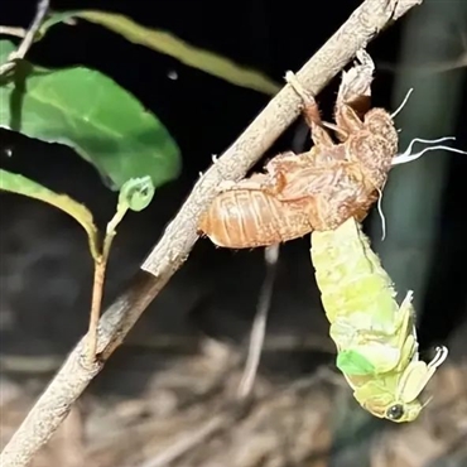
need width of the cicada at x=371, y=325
It measures about 1.2cm.
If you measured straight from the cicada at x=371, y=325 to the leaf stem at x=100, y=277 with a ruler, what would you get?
roughly 3.8cm
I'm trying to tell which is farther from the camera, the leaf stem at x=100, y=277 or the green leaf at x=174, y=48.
I think the green leaf.
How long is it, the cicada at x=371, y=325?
2.9cm, roughly.
